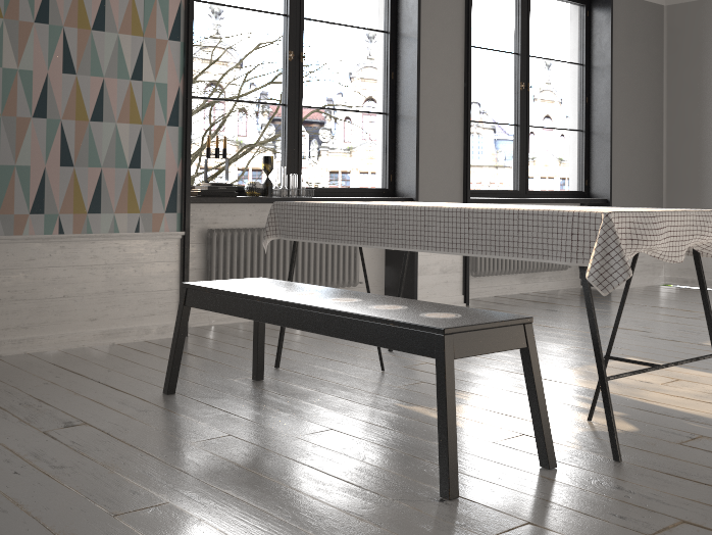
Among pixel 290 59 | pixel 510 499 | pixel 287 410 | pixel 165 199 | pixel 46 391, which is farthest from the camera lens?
pixel 290 59

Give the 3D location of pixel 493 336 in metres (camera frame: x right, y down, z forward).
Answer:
(0.41, 0.20, 2.70)

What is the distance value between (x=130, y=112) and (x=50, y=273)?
952 mm

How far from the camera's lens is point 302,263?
6.04 m

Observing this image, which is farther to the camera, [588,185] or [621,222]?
[588,185]

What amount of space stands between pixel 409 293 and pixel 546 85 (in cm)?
5060

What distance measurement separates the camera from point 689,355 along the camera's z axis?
471 centimetres

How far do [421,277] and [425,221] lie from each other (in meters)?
3.01

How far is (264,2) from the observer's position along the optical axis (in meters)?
41.3

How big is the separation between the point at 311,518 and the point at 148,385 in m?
1.75

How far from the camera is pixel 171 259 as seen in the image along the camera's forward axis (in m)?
5.20

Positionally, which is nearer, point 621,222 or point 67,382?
point 621,222

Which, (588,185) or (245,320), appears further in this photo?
(588,185)

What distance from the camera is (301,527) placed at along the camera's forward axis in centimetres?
235

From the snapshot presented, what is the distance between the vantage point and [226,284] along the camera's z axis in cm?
371

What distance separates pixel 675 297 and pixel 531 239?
471 centimetres

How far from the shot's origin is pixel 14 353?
15.4 ft

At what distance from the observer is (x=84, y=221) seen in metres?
4.87

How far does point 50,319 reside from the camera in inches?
189

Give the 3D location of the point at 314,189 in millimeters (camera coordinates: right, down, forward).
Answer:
(-276, -522, 6030)

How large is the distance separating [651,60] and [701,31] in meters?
0.51

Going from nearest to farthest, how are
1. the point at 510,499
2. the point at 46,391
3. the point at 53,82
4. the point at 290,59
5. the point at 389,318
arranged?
the point at 510,499 → the point at 389,318 → the point at 46,391 → the point at 53,82 → the point at 290,59

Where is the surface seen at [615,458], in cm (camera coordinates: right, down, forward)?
(82, 60, 288)
